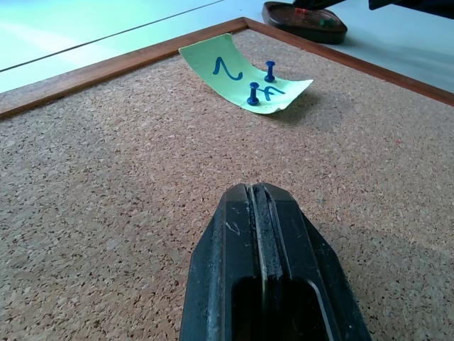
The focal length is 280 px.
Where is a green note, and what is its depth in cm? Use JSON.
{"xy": [215, 58], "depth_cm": 18.7}
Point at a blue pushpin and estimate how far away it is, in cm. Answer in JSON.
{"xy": [268, 78], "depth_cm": 19.1}
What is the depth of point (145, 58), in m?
0.189
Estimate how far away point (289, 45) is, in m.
0.247
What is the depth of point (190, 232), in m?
0.102
